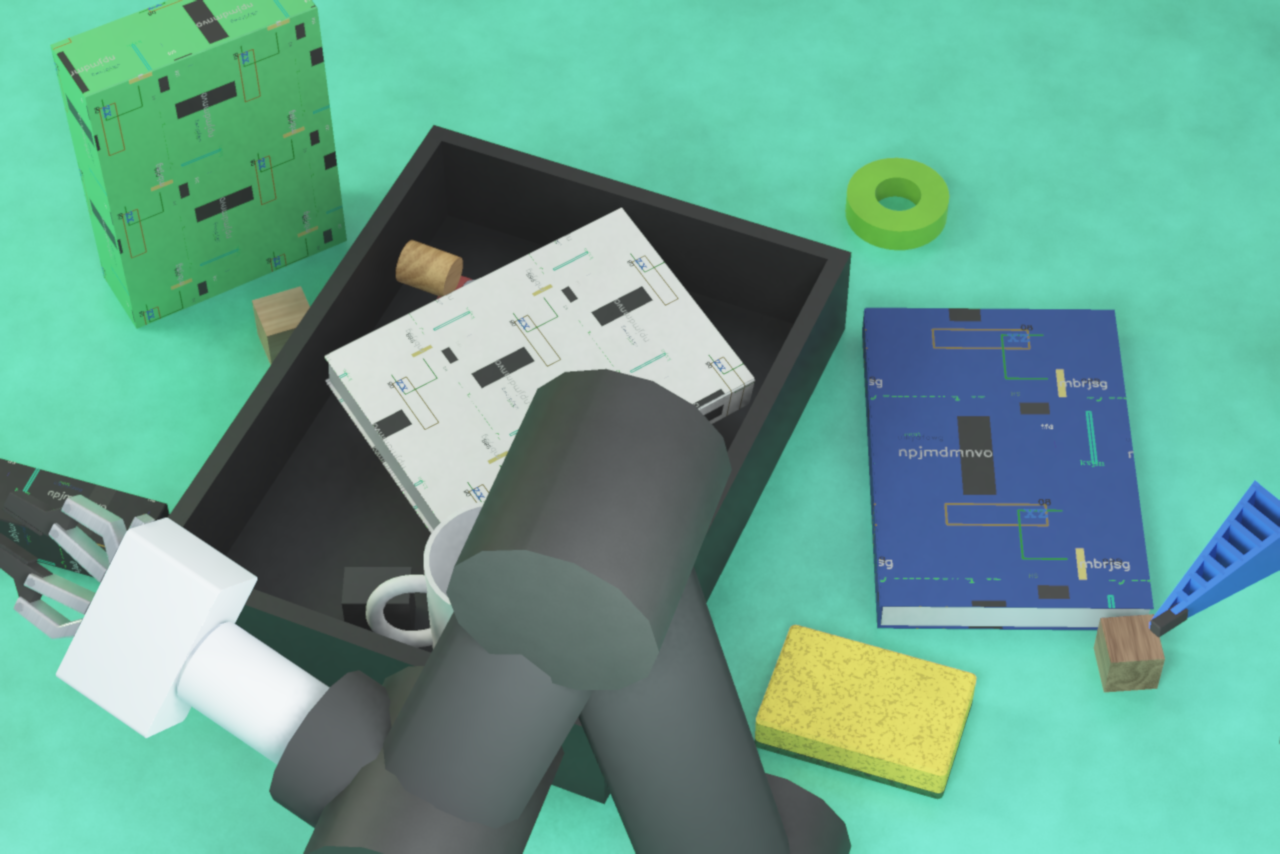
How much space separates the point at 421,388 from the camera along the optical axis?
1.675 metres

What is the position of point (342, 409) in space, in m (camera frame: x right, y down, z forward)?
(-0.193, -0.011, 1.756)

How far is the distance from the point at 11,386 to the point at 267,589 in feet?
0.812

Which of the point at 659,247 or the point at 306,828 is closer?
the point at 306,828

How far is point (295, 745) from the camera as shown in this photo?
1285mm

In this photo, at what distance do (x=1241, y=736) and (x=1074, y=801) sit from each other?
0.112 metres

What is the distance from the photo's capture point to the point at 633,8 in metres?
2.004

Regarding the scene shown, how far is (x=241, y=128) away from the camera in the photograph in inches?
68.01

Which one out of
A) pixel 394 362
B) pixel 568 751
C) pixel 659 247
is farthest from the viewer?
pixel 659 247

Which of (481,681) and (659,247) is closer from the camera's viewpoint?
(481,681)

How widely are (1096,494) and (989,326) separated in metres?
0.150

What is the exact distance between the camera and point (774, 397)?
1668 millimetres

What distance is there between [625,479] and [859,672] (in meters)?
0.467

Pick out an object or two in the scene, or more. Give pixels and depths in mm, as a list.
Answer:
- sponge (865,711): 1577 mm
- book (1001,470): 1696 mm

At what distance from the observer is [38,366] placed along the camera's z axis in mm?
1784

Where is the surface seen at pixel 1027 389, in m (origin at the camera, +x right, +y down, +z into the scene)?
(0.249, -0.024, 1.738)

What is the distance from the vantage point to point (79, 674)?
52.57 inches

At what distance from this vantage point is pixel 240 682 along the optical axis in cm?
130.9
